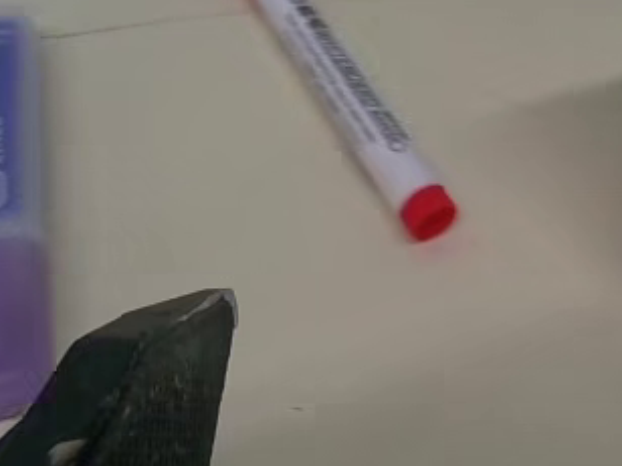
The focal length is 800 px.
greater camera distance (the spot at pixel (x=334, y=17), the spot at pixel (x=11, y=378)) ... the spot at pixel (x=334, y=17)
camera-nearest of the spot at pixel (x=33, y=331) and the spot at pixel (x=59, y=150) ... the spot at pixel (x=33, y=331)
3D distance between the spot at pixel (x=33, y=331) and the spot at pixel (x=166, y=329) ... 106 millimetres
the spot at pixel (x=457, y=154) depth from viewpoint ... 228 millimetres
camera depth of the spot at pixel (x=47, y=418) ... 71 millimetres
depth reading for the spot at pixel (x=166, y=329) ... 83 millimetres
